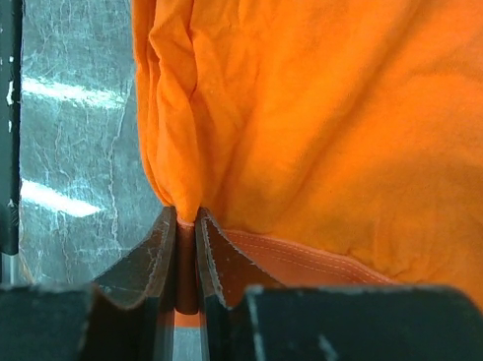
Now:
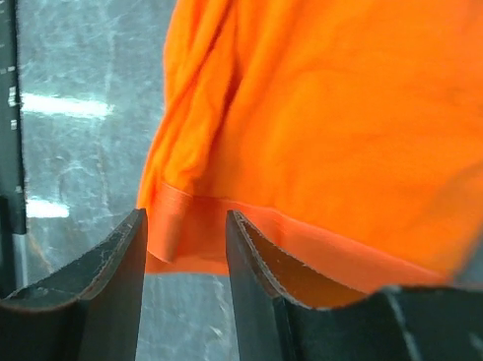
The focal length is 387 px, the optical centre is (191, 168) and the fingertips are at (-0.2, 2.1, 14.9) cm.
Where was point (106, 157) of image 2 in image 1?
[120, 179]
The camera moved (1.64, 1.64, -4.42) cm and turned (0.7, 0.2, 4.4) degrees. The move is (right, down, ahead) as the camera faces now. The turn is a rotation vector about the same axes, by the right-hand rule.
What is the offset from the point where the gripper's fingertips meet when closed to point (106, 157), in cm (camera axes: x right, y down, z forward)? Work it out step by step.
Same point in image 1: (120, 179)
Lens distortion: small
With the camera's turn undone = (120, 179) rotated by (-0.7, -0.2, -4.4) degrees = (120, 189)
Shift in y = 189 - 157 = 32 px
Pixels from centre = 189 - 168 = 21 px
Depth = (focal length * move down - pixels from centre * move ahead) / shift = (387 * 1.64 - 21 * (-4.42)) / 32 = (634.68 - (-92.82)) / 32 = 727.5 / 32 = 22.7 cm
Right of the camera = (x - centre x) * depth / focal length = (106 - 191) * 22.7 / 387 = -5.0 cm
Down from the camera = (y - centre y) * depth / focal length = (157 - 168) * 22.7 / 387 = -0.6 cm
Offset = (right, down, depth) - fingertips = (-5.0, -0.6, 22.7) - (-0.2, 2.1, 14.9) = (-4.8, -2.7, 7.8) cm
Between the fingers? no
